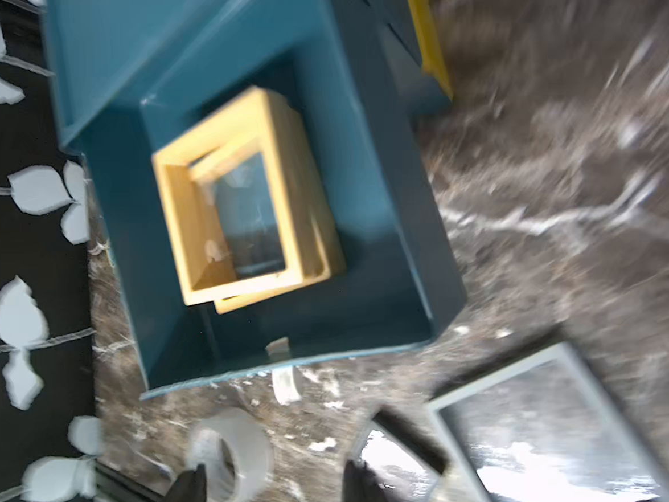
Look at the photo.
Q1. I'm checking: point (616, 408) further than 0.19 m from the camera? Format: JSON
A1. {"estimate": true}

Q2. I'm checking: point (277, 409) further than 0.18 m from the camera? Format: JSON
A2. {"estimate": true}

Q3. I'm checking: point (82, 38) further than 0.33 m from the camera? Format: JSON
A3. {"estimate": false}

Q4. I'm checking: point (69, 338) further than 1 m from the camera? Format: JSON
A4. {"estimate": false}

